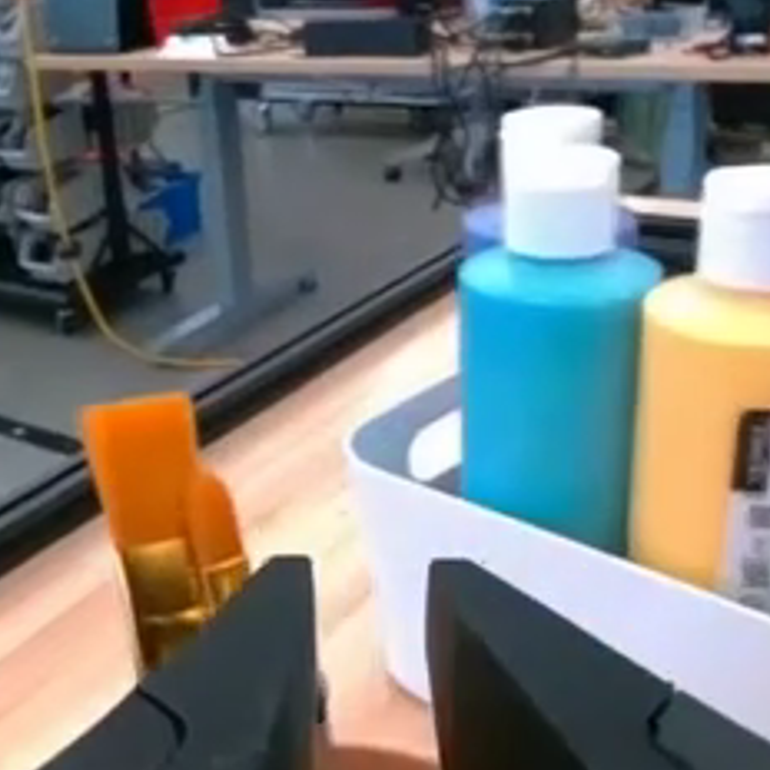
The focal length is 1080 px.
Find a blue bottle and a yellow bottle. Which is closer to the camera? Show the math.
Blue bottle: at (552, 290), depth ≈ 25.2 cm
Yellow bottle: at (758, 330), depth ≈ 22.1 cm
Depths: 22.1 < 25.2
Closer: yellow bottle
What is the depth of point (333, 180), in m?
4.458
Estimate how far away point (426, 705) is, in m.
0.334
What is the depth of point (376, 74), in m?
2.136
